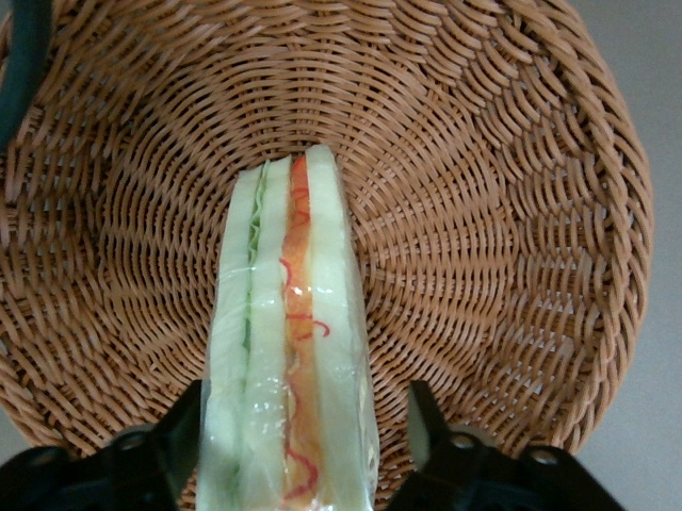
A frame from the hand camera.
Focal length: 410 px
real distance the spot at [336, 295] to the spot at [564, 247]: 11.2 centimetres.
camera depth of the tape: Not in frame.
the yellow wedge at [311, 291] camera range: Not in frame.
the sandwich depth from viewpoint: 13.3 centimetres.
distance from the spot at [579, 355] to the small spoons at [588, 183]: Not visible.
basket pixel: [501, 202]
